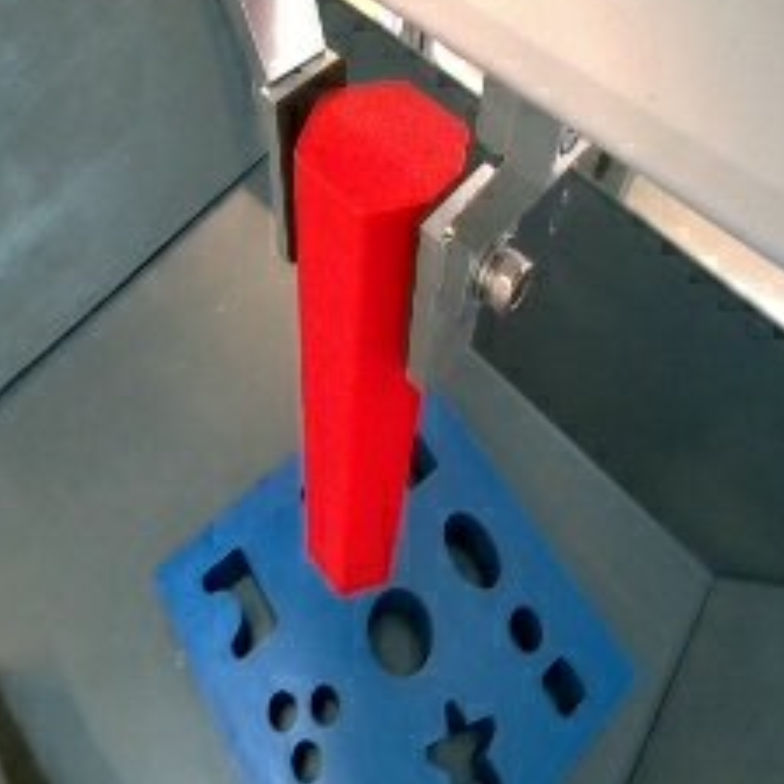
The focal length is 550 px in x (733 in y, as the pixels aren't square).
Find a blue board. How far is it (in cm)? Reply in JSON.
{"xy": [446, 701], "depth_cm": 33.9}
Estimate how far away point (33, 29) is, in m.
0.474
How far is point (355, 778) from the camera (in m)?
0.323
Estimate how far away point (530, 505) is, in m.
0.442
